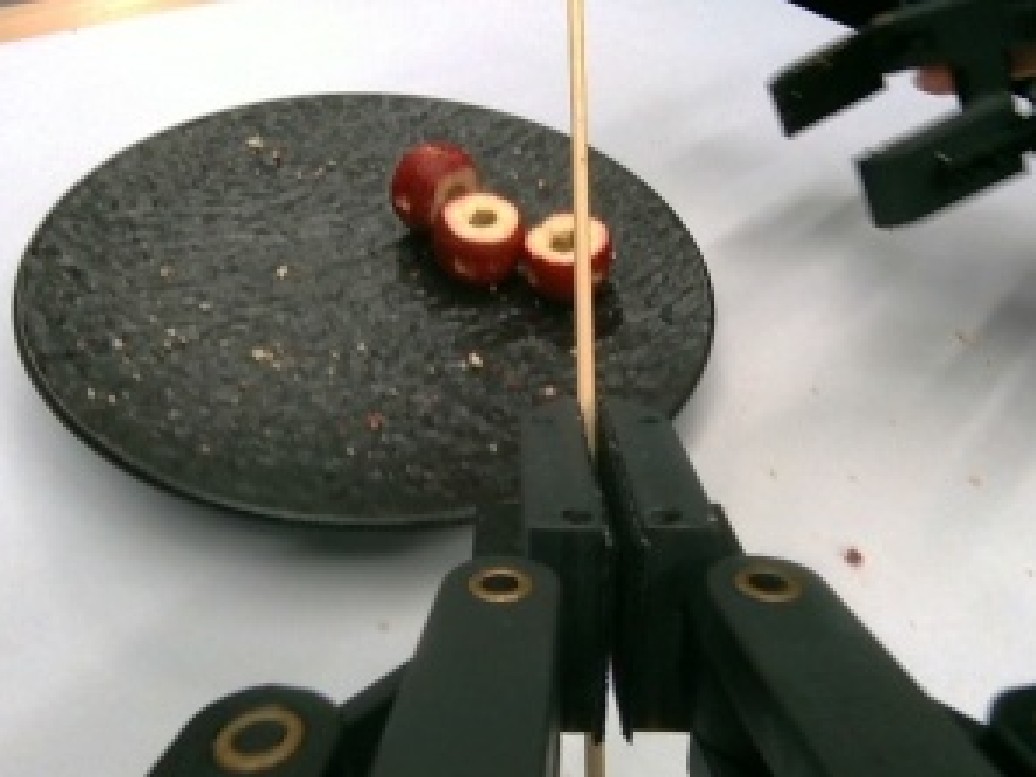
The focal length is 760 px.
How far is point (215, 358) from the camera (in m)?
0.214
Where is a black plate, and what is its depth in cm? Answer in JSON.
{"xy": [260, 355], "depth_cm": 21.9}
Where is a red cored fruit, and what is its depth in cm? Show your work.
Location: (435, 173)
Endpoints: (396, 208), (463, 152)
Span in pixels = sqrt((463 - 396)^2 + (208 - 152)^2) = 87 px
Actual span: about 2.9 cm
Depth = focal length * actual span / span in pixels = 760 * 2.9 / 87 = 25.3 cm
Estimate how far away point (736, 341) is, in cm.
26.5
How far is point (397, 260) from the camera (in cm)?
25.8
